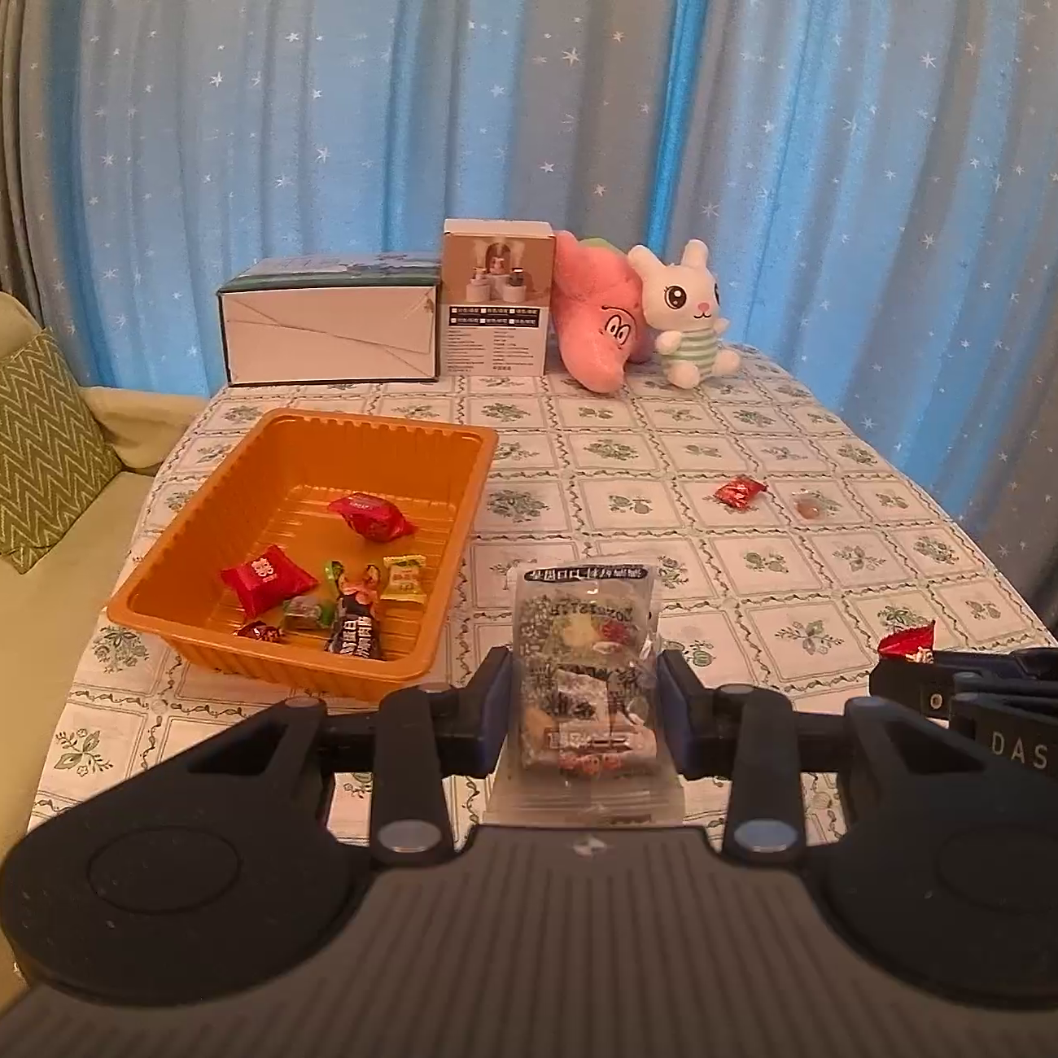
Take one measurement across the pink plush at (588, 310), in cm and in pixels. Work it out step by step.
Real size ≈ 11.5 cm
Edges: (551, 317), (640, 301)
Apparent size = √((640 − 551)² + (317 − 301)²) = 90 px
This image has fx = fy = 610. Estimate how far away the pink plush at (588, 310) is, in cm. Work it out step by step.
Distance from the camera = focal length × real size / apparent size = 610 × 11.5 / 90 = 77.9 cm
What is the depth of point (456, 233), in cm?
63.6
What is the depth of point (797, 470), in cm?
62.8
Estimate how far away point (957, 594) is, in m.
0.483
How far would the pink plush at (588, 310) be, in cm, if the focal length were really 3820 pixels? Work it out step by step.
Distance from the camera = focal length × real size / apparent size = 3820 × 11.5 / 90 = 488.1 cm
